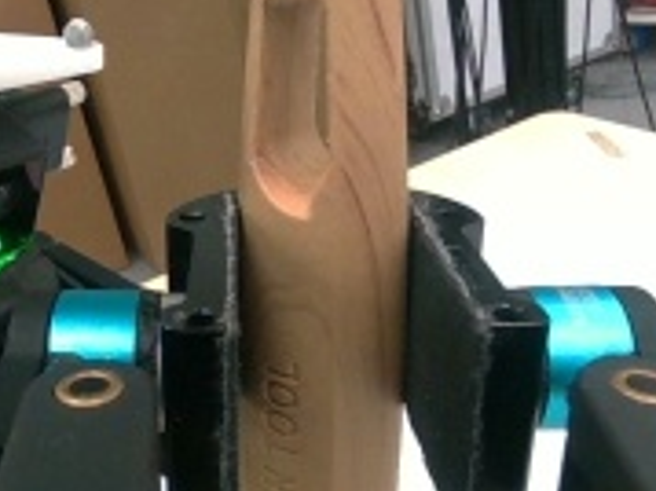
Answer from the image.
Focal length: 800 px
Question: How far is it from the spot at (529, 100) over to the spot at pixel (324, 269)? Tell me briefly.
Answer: Around 151.8 cm.

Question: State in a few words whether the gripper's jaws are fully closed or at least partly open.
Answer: Partly open, around an object

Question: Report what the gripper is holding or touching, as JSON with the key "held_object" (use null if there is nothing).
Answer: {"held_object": "wooden tool"}

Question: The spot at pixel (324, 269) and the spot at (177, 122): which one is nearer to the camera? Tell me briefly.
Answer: The spot at pixel (324, 269).

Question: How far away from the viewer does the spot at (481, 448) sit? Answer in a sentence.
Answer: I'd estimate 8.3 cm.

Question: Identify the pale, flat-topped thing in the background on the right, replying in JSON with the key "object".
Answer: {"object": "table"}

